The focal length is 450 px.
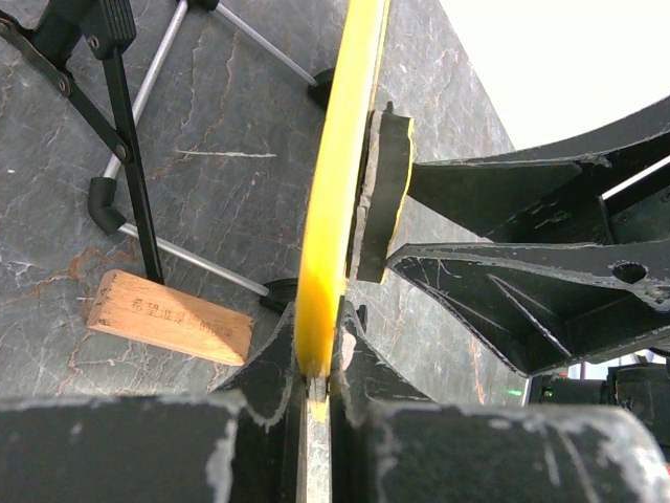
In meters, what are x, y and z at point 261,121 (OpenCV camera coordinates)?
(-0.046, -0.081, 0.279)

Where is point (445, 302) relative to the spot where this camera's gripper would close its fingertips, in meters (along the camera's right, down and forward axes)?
(0.051, 0.002, 0.037)

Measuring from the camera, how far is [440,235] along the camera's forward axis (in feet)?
1.365

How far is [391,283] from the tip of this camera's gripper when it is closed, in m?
0.204

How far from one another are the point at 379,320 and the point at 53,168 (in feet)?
0.739

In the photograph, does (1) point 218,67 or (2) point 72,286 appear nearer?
(2) point 72,286

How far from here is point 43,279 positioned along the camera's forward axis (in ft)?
0.588

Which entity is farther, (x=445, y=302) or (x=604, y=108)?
(x=604, y=108)

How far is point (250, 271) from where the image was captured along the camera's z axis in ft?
0.837

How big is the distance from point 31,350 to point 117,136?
9.0 centimetres

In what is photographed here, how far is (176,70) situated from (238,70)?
43mm

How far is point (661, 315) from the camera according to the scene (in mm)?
156

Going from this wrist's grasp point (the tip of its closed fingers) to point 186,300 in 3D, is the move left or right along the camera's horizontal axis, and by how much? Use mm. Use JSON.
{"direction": "left", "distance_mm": 63}

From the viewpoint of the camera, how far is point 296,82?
309 mm

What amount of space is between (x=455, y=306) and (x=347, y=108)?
117mm

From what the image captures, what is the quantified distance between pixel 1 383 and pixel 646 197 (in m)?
0.266

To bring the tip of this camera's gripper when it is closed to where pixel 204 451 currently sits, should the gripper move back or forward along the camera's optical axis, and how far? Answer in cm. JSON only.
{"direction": "back", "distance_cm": 11.8}

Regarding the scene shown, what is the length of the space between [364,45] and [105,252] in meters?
0.155

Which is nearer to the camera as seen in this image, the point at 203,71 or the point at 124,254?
the point at 124,254

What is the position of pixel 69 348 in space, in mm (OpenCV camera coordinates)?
(-109, 40, 182)

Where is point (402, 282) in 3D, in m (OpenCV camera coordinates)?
(0.053, 0.024, 0.358)

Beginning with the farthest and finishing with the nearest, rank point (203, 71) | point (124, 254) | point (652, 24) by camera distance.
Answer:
point (652, 24), point (203, 71), point (124, 254)

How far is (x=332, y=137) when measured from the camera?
0.307 feet

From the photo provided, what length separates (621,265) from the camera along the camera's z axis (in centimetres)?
15.2

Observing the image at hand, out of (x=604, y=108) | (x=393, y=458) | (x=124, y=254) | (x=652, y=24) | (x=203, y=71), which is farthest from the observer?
(x=604, y=108)

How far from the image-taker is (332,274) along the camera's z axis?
0.093 m

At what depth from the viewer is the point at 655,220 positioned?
183mm
